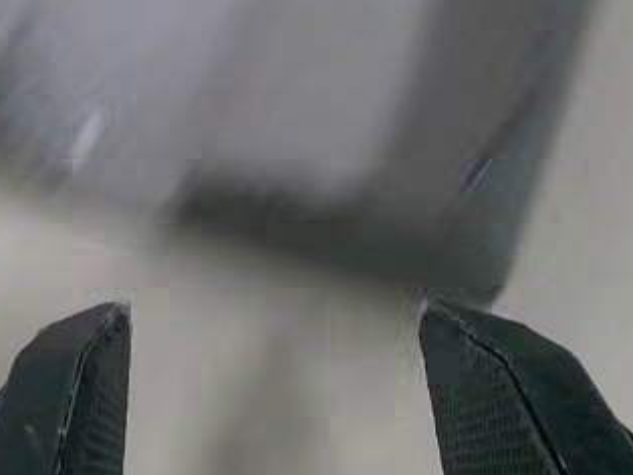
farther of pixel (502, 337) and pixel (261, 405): Pixel (261, 405)
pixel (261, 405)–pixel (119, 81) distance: 0.081 m
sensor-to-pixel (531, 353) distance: 0.082 m
